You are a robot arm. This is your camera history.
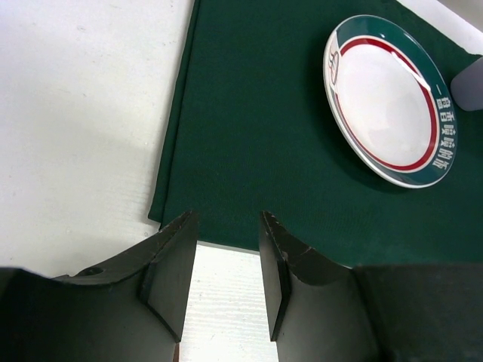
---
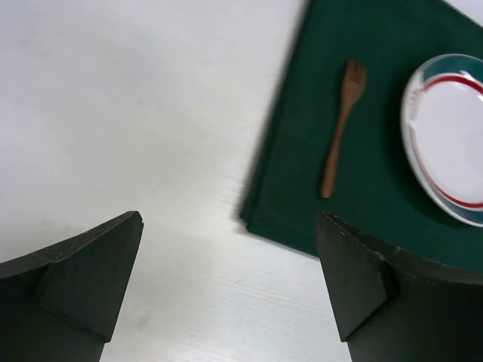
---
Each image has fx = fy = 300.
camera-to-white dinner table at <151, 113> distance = 26 centimetres
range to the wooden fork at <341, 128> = 31 centimetres
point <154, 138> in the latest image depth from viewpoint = 26 centimetres
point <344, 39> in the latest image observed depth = 33 centimetres
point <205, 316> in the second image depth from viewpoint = 25 centimetres
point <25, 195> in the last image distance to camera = 23 centimetres
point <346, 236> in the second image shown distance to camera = 11 centimetres
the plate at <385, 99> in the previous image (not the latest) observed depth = 33 centimetres
